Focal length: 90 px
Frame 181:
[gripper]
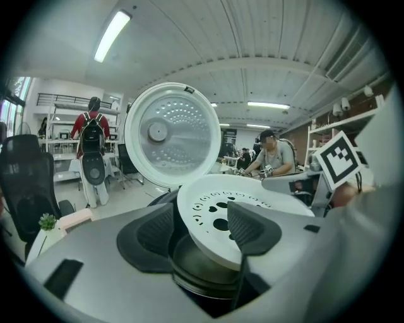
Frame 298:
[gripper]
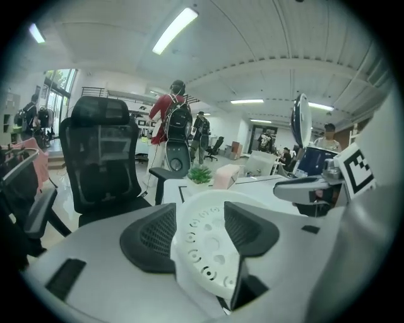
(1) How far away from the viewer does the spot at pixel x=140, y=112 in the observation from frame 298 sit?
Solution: approximately 216 centimeters
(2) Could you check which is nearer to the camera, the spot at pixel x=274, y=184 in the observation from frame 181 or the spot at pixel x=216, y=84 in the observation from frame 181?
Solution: the spot at pixel x=274, y=184 in the observation from frame 181
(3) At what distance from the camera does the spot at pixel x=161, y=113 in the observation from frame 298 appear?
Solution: approximately 103 centimeters
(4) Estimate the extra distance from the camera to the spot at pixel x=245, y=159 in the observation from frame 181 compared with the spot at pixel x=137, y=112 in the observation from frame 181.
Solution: approximately 393 centimeters
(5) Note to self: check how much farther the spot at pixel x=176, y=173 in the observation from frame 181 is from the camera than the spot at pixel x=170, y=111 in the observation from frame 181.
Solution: approximately 3 centimeters
